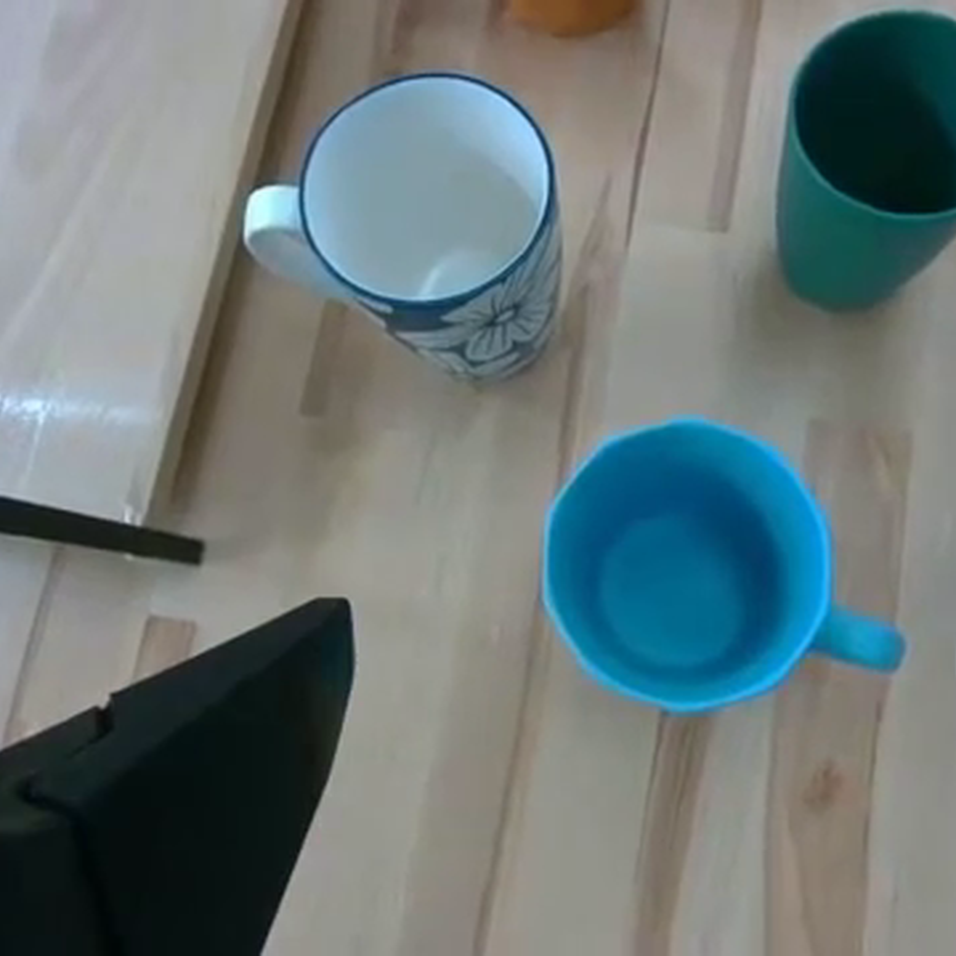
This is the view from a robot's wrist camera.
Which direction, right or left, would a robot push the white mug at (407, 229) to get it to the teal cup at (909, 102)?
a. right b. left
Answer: a
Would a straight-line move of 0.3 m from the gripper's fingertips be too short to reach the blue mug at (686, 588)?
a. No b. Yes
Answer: a
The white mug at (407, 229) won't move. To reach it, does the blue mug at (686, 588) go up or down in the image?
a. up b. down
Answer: a
